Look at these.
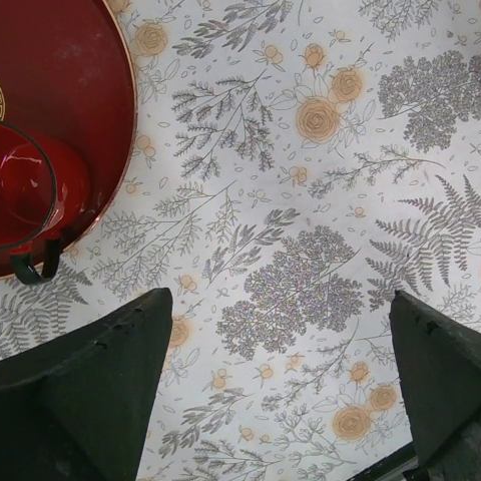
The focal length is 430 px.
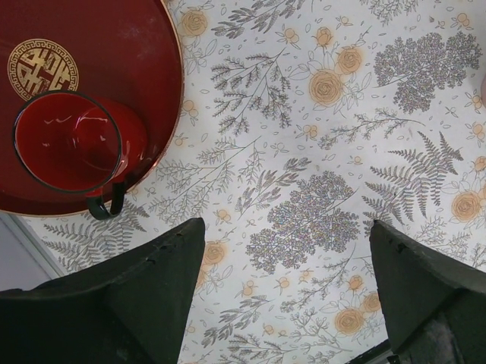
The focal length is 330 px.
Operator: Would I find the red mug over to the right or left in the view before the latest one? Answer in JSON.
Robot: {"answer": "left"}
